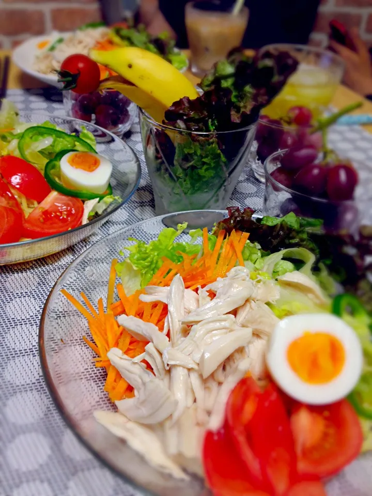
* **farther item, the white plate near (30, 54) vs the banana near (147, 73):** The white plate
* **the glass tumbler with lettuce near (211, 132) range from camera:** 0.52 meters
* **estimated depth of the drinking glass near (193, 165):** 0.54 meters
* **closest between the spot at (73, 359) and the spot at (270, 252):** The spot at (73, 359)
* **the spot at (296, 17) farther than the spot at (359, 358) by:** 0.63 meters
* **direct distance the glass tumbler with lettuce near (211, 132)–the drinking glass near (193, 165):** 0.03 meters
